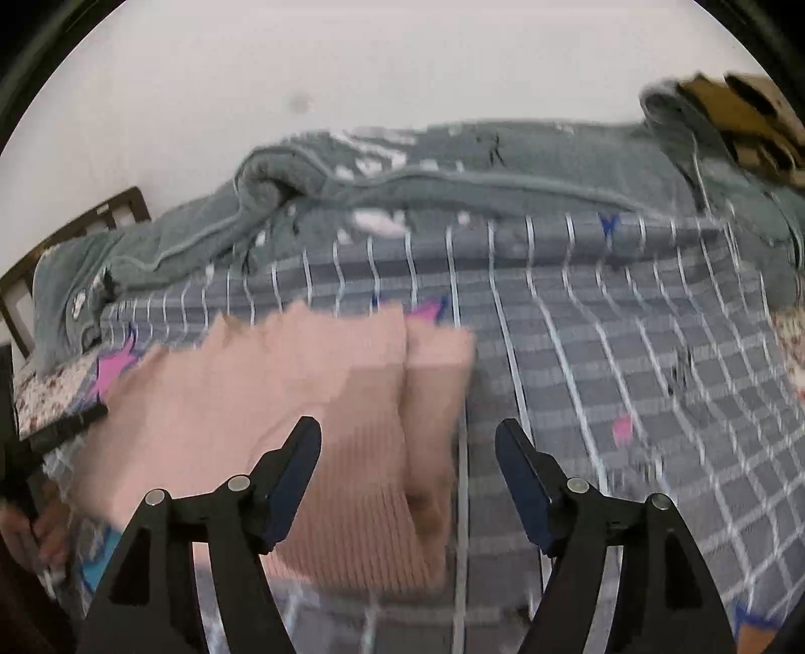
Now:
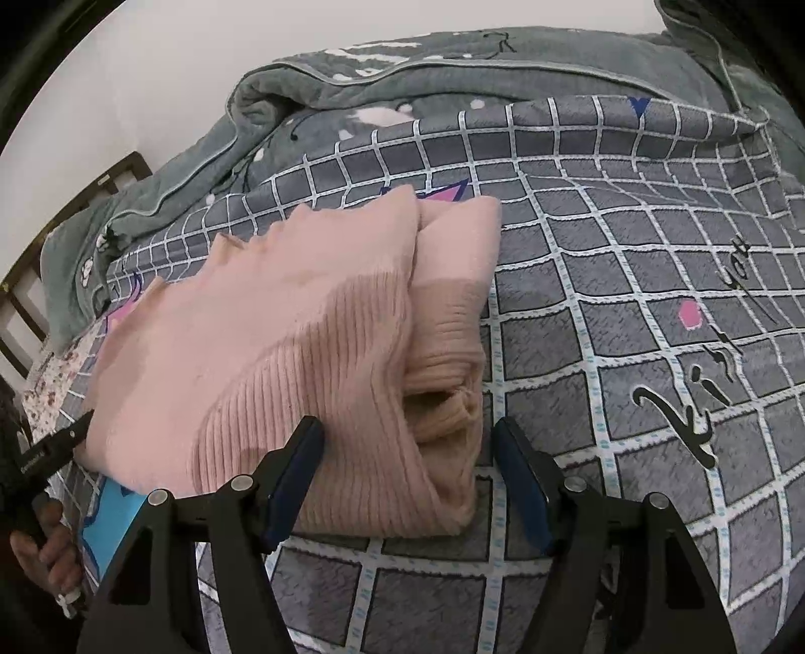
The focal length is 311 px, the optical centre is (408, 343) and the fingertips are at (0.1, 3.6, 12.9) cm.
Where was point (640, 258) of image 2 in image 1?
[587, 378]
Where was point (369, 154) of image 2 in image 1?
[364, 264]
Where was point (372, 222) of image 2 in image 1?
[364, 339]
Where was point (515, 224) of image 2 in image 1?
[486, 347]
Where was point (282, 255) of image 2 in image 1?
[283, 355]
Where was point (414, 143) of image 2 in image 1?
[405, 260]
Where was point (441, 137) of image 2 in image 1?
[430, 258]
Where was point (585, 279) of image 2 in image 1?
[537, 397]
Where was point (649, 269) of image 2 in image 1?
[593, 387]
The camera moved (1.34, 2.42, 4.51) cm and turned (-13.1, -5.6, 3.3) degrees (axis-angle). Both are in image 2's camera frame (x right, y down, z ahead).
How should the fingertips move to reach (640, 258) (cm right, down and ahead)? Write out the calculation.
In image 1: (587, 378)
Lens distortion: too large to triangulate
Estimated depth ≈ 14.1 cm
Right of the camera ≈ 13.7 cm
Down from the camera ≈ -5.0 cm
Offset = (right, down, depth) - fingertips = (13.7, -5.0, 14.1) - (0.1, 3.6, 12.9) = (13.6, -8.6, 1.2) cm
If I closed now, would that point be between the fingertips? no
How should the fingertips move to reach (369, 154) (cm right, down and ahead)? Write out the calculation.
In image 1: (364, 264)
Lens distortion: too large to triangulate
Estimated depth ≈ 26.3 cm
Right of the camera ≈ -3.9 cm
Down from the camera ≈ -18.6 cm
Offset = (right, down, depth) - fingertips = (-3.9, -18.6, 26.3) - (0.1, 3.6, 12.9) = (-4.0, -22.2, 13.4) cm
If I closed now, would that point be between the fingertips? no
